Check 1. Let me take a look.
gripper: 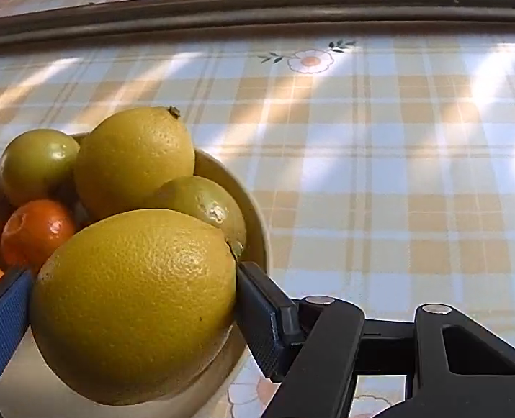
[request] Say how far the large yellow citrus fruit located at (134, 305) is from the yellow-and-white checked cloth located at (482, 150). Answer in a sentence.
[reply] The distance separating the large yellow citrus fruit located at (134, 305) and the yellow-and-white checked cloth located at (482, 150) is roughly 23.2 centimeters.
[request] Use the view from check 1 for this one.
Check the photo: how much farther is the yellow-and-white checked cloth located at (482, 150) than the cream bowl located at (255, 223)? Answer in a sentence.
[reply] Taking the cream bowl located at (255, 223) as the reference, the yellow-and-white checked cloth located at (482, 150) is farther away by 4.8 centimeters.
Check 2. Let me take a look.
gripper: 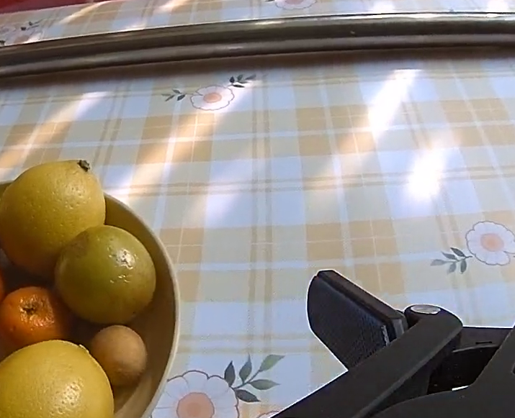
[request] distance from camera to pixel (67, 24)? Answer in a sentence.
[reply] Pixel (67, 24) is at a depth of 48.4 centimeters.
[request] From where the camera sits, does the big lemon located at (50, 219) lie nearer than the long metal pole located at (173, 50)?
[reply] yes
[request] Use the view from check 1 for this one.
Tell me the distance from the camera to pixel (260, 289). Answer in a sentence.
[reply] The camera is separated from pixel (260, 289) by 11.7 centimeters.
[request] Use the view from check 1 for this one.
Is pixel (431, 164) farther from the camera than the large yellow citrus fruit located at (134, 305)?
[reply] yes
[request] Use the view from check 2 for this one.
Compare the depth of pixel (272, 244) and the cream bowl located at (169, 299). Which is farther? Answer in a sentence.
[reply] Between pixel (272, 244) and the cream bowl located at (169, 299), the greater distance from the camera belongs to pixel (272, 244).
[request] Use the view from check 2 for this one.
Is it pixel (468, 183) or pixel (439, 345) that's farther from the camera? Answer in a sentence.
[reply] From the camera's viewpoint, the farther of pixel (468, 183) and pixel (439, 345) is pixel (468, 183).
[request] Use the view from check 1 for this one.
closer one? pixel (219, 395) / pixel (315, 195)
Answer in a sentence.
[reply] The nearer to the camera, of pixel (219, 395) and pixel (315, 195), is pixel (219, 395).
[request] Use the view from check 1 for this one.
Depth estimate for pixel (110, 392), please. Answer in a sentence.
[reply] The camera depth at pixel (110, 392) is 11.1 centimeters.
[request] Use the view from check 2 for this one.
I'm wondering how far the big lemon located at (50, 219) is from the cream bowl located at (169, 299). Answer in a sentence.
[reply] The straight-line distance between the cream bowl located at (169, 299) and the big lemon located at (50, 219) is 6.9 centimeters.
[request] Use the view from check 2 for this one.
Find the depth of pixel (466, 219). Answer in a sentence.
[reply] In camera coordinates, pixel (466, 219) has a depth of 29.2 centimeters.
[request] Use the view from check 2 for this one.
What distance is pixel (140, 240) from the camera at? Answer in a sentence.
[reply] In camera coordinates, pixel (140, 240) has a depth of 26.7 centimeters.
